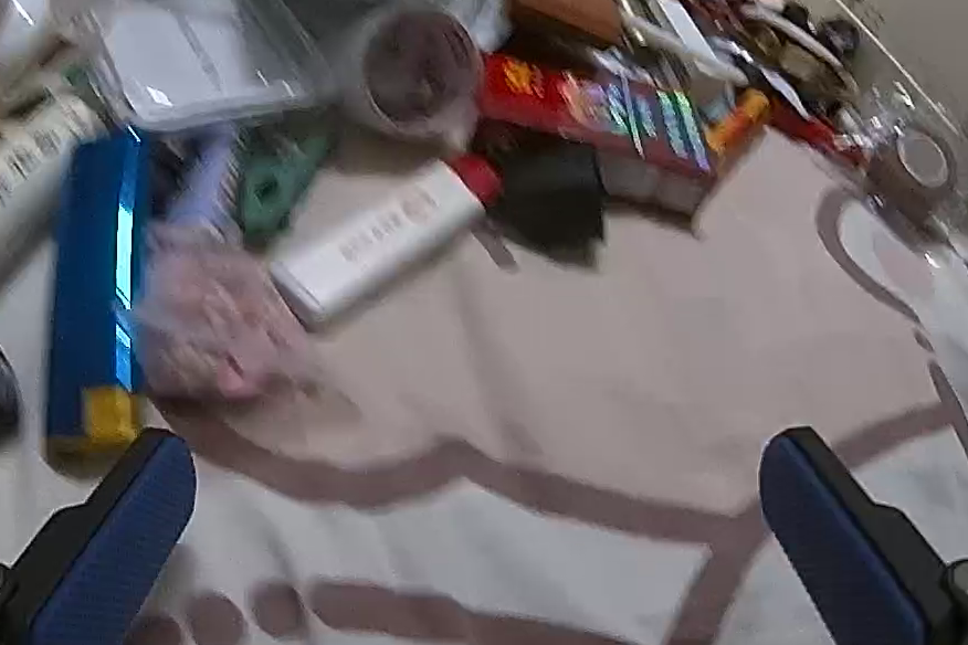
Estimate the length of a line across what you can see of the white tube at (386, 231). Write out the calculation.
Actual size: about 1.9 cm
Edge pixels: (372, 209), (409, 265)
Size in pixels = sqrt((409 - 372)^2 + (265 - 209)^2) = 67 px
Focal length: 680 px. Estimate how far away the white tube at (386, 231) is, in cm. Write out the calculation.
Distance = focal length * actual size / size in pixels = 680 * 1.9 / 67 = 19.3 cm
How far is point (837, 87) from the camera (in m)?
0.31
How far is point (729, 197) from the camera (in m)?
0.26
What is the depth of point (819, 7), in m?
0.38
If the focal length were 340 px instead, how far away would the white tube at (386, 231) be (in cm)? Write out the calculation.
Distance = focal length * actual size / size in pixels = 340 * 1.9 / 67 = 9.6 cm
